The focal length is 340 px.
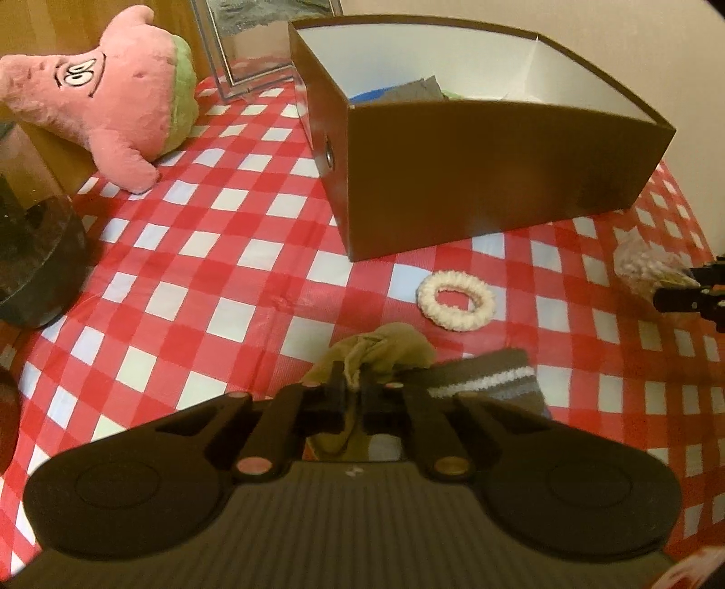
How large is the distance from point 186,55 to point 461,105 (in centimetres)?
30.9

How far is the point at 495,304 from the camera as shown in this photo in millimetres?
204

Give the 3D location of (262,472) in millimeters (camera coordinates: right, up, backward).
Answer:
(-18, -36, -58)

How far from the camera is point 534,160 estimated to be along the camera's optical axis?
0.191m

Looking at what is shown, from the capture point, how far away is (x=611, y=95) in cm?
25.3

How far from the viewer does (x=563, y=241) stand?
0.252 m

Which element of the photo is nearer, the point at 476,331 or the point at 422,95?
the point at 476,331

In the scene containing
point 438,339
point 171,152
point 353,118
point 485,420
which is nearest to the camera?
point 485,420

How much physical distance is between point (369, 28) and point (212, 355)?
35.7cm

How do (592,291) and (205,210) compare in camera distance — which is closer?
(592,291)

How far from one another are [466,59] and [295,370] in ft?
1.356

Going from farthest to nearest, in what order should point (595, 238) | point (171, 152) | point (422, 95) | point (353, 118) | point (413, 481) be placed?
point (171, 152) > point (422, 95) > point (595, 238) > point (353, 118) > point (413, 481)

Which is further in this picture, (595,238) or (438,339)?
(595,238)

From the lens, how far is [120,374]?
7.29 inches

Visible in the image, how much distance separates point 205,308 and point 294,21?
297 mm

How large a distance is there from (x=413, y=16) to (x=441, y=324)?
0.341 metres

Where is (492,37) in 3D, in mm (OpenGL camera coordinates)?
(178, 321, -317)

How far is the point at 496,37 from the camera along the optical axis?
318 millimetres

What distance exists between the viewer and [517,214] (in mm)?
241

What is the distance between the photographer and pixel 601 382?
0.600 ft

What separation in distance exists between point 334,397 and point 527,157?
0.619 feet

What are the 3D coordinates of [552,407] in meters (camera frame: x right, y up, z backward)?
(0.125, -0.075, -0.177)

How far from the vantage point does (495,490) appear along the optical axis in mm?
50
